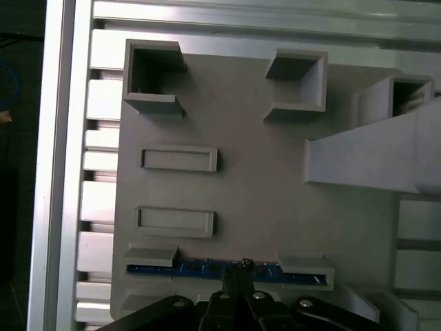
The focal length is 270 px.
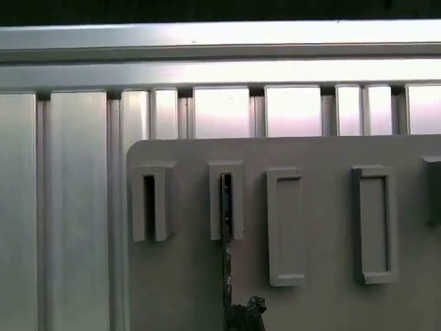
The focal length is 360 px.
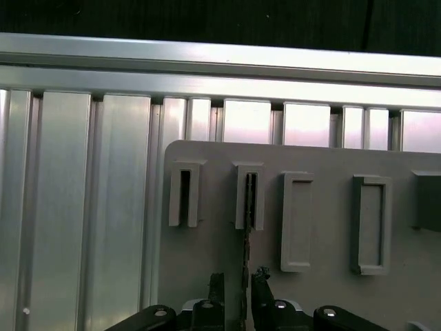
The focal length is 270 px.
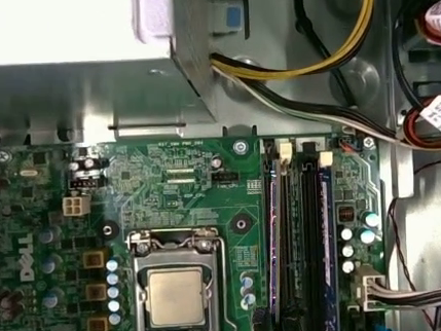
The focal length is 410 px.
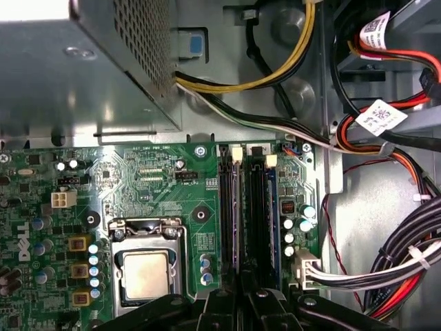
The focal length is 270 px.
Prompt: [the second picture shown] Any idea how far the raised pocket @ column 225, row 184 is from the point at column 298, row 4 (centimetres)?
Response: roughly 101.9cm

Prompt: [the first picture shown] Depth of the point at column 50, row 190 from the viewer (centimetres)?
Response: That's 21.0cm.

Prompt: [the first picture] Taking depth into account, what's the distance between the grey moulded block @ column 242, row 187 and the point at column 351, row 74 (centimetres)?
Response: It's about 12.0cm.

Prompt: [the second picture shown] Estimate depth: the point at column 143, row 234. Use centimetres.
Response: Around 16.3cm.

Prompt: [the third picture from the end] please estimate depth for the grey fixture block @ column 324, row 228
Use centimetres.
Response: 17.1cm or so.

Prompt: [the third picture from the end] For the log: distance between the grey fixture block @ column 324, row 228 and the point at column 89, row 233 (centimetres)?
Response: Roughly 15.0cm.

